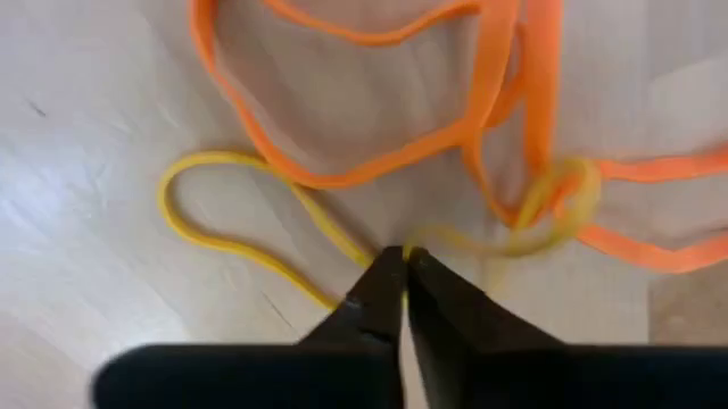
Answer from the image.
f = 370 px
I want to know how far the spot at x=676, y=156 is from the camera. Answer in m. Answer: 0.077m.
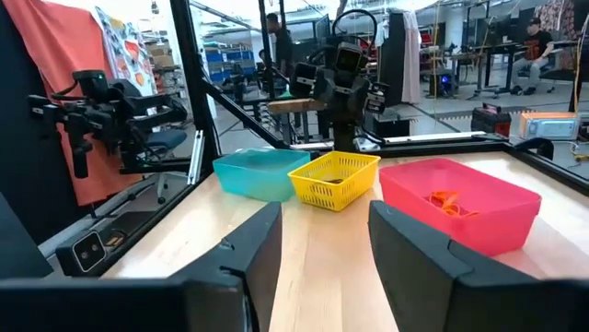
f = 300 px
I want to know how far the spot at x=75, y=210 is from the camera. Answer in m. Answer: 2.083m.
